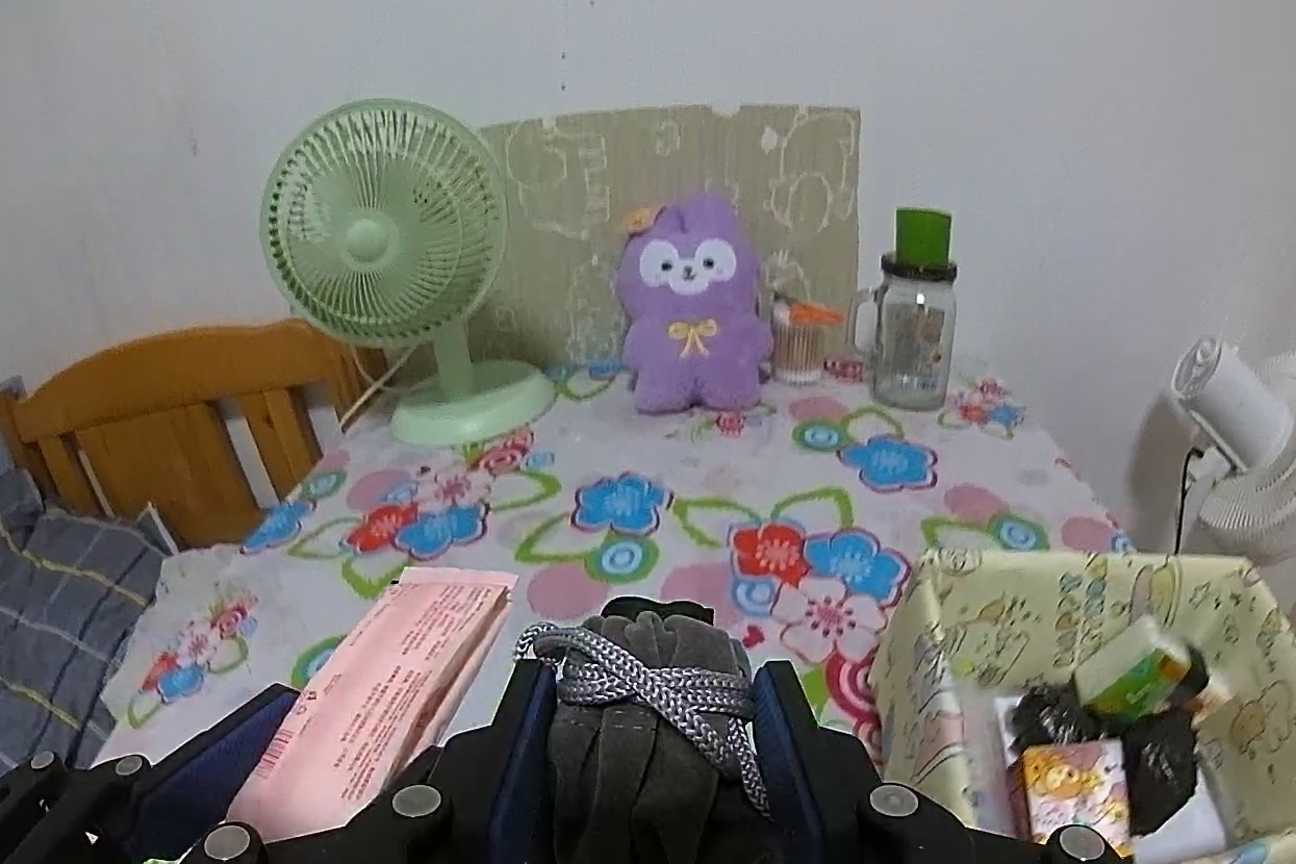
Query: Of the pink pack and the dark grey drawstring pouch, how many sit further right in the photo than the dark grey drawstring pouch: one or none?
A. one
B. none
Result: B
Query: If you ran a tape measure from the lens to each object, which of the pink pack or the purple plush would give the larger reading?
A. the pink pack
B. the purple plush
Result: B
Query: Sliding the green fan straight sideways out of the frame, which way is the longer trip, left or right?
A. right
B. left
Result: A
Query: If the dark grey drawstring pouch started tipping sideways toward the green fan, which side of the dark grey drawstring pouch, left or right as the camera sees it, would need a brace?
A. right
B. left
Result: B
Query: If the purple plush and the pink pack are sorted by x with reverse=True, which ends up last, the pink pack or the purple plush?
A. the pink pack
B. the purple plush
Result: A
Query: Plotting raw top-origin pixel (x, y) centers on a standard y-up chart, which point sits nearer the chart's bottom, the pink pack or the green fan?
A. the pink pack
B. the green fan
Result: B
